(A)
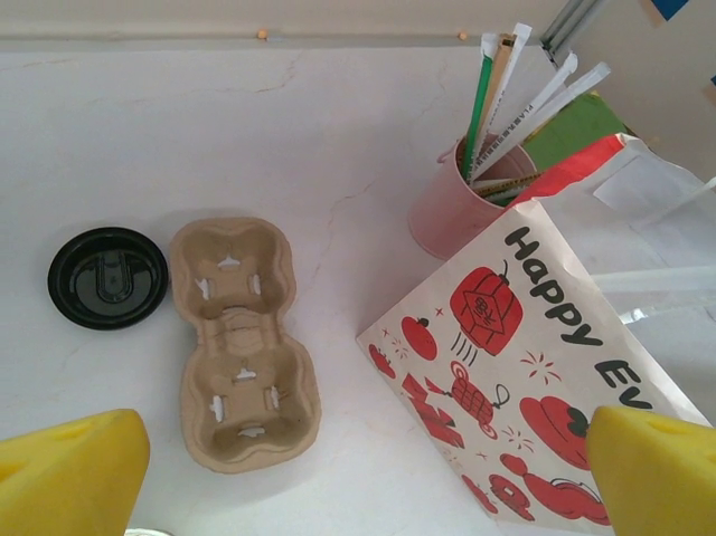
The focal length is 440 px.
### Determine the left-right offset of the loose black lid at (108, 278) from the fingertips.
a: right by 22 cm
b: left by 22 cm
b

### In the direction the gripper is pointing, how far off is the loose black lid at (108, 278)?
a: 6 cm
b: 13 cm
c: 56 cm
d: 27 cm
d

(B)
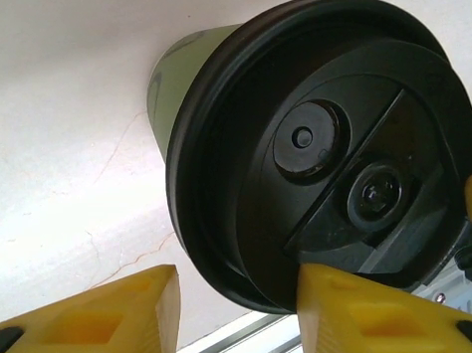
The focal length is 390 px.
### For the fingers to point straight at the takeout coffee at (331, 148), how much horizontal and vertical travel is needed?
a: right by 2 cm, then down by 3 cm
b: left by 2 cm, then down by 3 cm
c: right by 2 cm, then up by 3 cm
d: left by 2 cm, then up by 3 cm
c

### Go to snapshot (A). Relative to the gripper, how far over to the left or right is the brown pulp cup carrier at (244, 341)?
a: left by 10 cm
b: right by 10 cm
a

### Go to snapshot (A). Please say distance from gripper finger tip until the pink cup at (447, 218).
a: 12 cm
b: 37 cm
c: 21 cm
b

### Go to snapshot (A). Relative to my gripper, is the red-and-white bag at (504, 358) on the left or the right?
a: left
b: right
b

